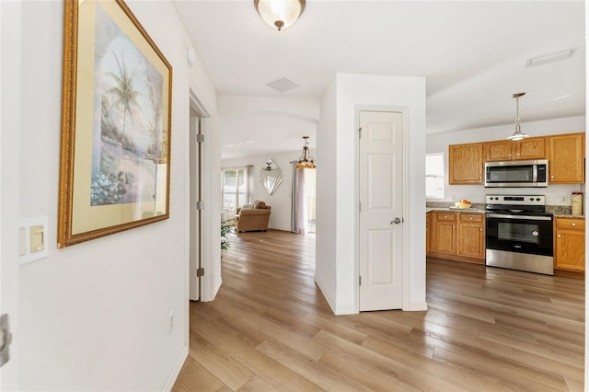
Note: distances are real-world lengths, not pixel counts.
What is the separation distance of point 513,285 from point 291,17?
4.05 m

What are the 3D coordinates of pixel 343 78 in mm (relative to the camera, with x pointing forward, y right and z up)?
(2584, 497, 1185)

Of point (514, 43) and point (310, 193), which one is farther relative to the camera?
point (310, 193)

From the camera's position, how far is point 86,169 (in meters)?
0.86

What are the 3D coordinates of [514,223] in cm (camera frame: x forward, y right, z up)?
(394, 339, -42)

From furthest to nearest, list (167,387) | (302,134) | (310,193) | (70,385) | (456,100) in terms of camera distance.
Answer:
(310,193) > (302,134) > (456,100) > (167,387) > (70,385)

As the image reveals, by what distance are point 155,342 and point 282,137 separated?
4992 millimetres

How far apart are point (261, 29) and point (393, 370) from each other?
2608mm

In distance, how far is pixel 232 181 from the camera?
9.53 m

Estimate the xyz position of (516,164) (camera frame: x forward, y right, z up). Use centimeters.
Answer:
(414, 360, 51)

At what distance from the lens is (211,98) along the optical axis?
2.77m

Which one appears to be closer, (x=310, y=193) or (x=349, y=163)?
(x=349, y=163)

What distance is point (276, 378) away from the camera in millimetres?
1693

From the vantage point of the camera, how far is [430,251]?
4680mm

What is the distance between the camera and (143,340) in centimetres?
129

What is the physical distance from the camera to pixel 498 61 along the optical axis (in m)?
2.35

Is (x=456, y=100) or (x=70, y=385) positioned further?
(x=456, y=100)

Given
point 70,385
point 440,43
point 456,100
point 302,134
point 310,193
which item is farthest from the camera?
point 310,193

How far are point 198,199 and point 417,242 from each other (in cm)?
238

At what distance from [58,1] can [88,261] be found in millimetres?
827

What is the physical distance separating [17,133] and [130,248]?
80 centimetres

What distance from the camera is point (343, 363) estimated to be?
1845 millimetres

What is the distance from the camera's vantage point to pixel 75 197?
32.3 inches
